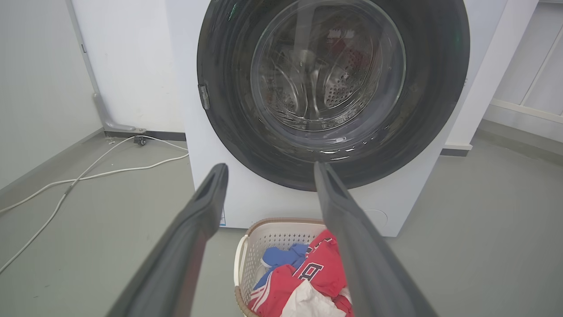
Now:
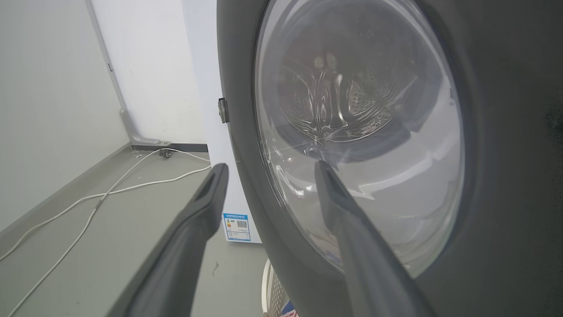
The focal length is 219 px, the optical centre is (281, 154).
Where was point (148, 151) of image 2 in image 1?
[121, 138]
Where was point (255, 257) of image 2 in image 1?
[230, 240]
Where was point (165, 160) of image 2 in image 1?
[139, 148]
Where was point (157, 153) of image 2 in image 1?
[131, 140]
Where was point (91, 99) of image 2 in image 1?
[61, 81]
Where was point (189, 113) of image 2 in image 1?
[167, 100]
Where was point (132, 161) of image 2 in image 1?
[104, 147]
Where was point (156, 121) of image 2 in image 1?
[131, 107]
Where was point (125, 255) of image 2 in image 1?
[97, 240]
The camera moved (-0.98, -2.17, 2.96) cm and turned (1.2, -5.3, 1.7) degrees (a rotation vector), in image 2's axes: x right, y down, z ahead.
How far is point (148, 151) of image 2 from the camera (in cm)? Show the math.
Match in image 1: (121, 138)
Lens distortion: small
Without the rotation = (121, 138) rotated by (-1.2, 5.3, -1.7) degrees = (150, 148)
Disparity in y = 148 − 151 = -3 px, too small to triangulate
Depth by eye ≈ 121.7 cm
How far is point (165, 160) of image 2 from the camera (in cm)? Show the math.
Match in image 1: (139, 148)
Lens distortion: small
Without the rotation = (139, 148) rotated by (-1.2, 5.3, -1.7) degrees = (166, 156)
Disparity in y = 156 − 160 = -4 px, too small to triangulate
Depth by eye ≈ 115.1 cm
